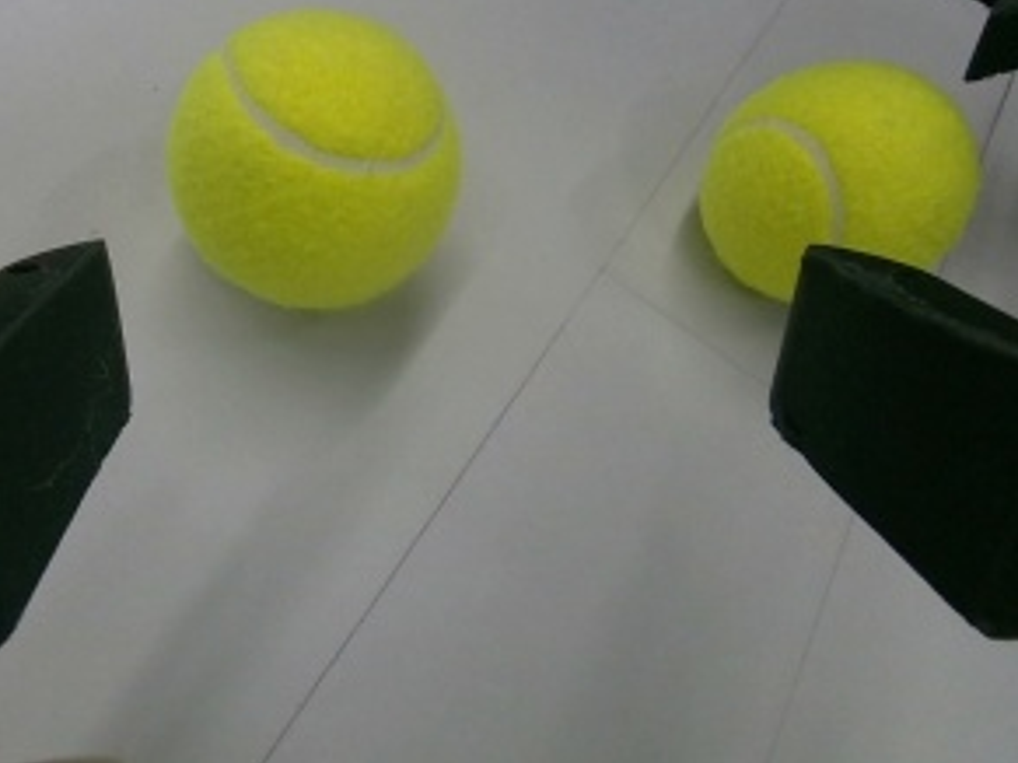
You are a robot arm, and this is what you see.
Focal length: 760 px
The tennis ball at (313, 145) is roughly 6.1 centimetres across.
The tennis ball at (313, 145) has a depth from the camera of 14.6 centimetres.
